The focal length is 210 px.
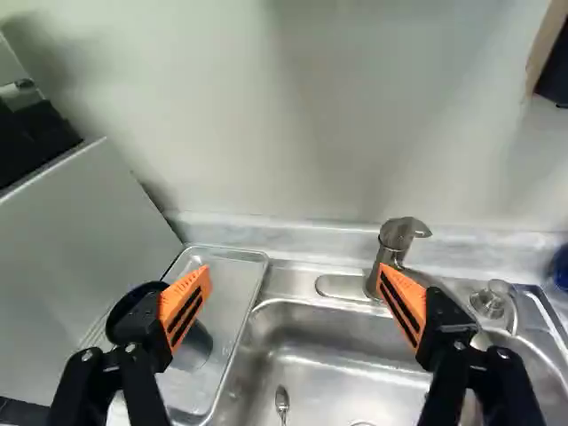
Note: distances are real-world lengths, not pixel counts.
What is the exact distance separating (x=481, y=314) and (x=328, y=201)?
354 mm

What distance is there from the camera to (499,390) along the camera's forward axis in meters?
0.088

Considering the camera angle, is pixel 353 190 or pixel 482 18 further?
pixel 353 190

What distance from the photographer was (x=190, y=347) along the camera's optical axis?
1.099 ft

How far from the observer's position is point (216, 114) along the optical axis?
0.364 metres

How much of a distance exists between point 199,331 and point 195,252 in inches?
9.95

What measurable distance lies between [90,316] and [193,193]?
0.967 feet

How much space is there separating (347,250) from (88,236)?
0.482 metres

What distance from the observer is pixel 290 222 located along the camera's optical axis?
19.31 inches

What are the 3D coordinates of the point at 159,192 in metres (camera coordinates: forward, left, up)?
(0.530, 0.331, 0.074)

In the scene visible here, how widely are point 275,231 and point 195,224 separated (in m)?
0.211

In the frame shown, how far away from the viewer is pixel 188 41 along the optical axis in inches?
11.66

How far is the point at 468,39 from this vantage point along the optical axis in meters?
0.238

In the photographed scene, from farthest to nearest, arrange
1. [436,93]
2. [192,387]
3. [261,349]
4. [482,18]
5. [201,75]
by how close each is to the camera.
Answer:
[261,349]
[192,387]
[201,75]
[436,93]
[482,18]

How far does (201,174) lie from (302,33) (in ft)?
1.047

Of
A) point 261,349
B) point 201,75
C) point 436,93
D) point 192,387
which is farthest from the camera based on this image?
point 261,349

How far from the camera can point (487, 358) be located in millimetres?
101

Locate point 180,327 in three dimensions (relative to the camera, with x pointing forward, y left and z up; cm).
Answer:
(13.8, 7.2, -6.9)

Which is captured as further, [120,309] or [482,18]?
[120,309]

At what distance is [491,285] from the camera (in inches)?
14.48

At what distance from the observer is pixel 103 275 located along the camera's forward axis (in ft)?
1.190

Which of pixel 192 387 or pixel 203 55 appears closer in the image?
pixel 203 55

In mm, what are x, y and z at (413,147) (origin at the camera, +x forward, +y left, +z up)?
(336, -193, 118)
